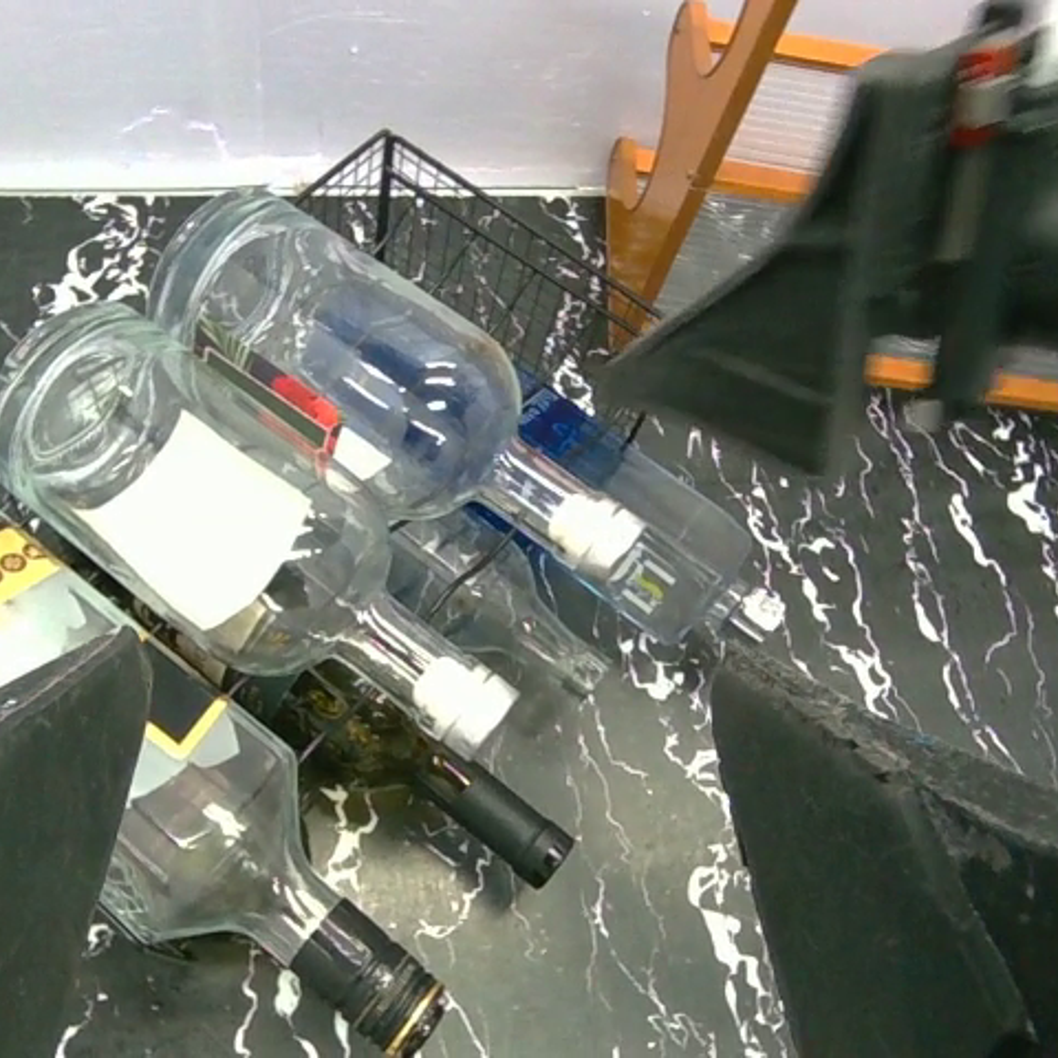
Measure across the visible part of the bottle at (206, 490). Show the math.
True size ≈ 23.5 cm
Opposite edges: (20, 344), (499, 722)
Size in the image = sqrt((499 - 20)^2 + (722 - 344)^2) = 610 px
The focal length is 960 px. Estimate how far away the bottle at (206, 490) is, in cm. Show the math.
Distance from the camera = focal length * true size / size in the image = 960 * 23.5 / 610 = 37.0 cm
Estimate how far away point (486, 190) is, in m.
0.710
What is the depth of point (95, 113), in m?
0.632
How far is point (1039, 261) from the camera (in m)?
0.215
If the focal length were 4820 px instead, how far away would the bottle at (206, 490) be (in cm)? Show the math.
Distance from the camera = focal length * true size / size in the image = 4820 * 23.5 / 610 = 185.7 cm
